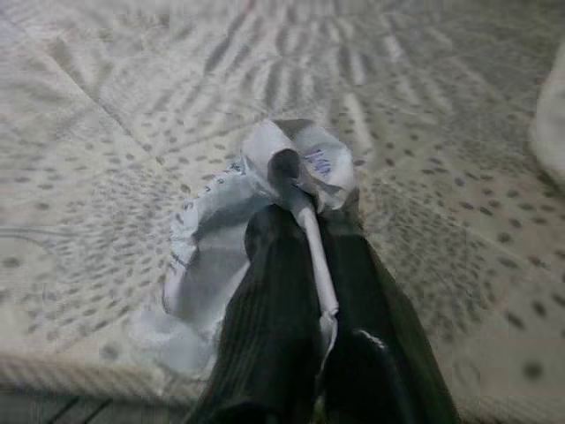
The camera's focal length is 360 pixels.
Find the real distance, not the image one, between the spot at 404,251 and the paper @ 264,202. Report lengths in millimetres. 109 millimetres
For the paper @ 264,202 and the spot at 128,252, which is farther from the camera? the spot at 128,252
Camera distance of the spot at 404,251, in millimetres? 182 millimetres
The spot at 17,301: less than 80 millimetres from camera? no
